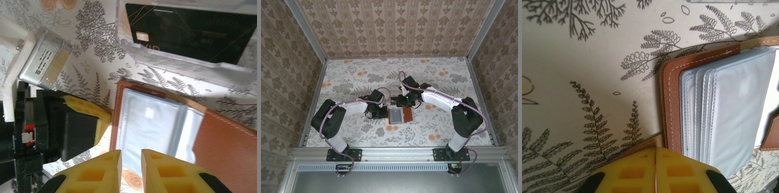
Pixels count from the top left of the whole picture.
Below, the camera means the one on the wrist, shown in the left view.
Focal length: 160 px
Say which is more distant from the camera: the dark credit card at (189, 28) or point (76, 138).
Point (76, 138).

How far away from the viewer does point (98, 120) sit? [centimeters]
About 16.6 cm.

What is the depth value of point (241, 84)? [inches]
About 5.1 in.

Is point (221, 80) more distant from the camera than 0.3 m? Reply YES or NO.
NO.

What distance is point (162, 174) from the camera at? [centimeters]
About 7.1 cm.

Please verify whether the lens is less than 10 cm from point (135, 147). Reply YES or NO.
NO.

